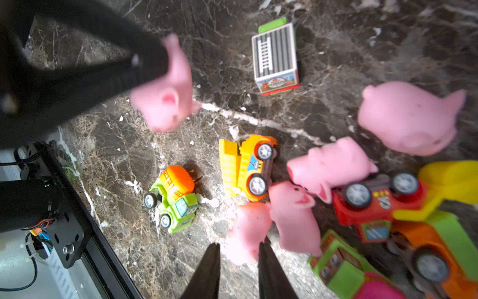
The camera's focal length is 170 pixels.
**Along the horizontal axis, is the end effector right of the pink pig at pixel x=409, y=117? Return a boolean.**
False

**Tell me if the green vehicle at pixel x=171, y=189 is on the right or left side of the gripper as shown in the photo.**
Left

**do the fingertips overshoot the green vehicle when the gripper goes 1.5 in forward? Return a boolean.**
False

